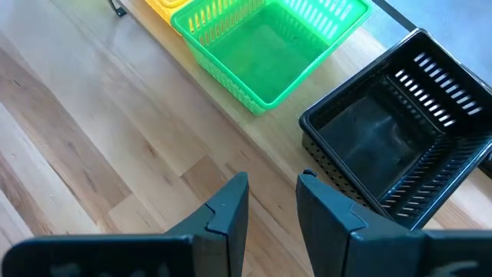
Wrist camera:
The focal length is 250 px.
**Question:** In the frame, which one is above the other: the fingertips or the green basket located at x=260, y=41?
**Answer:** The green basket located at x=260, y=41.

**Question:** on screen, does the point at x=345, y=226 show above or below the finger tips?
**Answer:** Below.

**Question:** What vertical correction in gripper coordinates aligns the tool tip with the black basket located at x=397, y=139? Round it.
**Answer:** 4 centimeters down.

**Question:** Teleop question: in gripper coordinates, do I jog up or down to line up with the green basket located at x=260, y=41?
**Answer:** Up.

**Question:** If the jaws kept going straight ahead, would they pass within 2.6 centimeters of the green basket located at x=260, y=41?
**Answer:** No.

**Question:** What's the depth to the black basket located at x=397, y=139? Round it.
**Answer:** ~27 centimeters.

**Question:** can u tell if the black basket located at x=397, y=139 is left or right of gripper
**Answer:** Right.

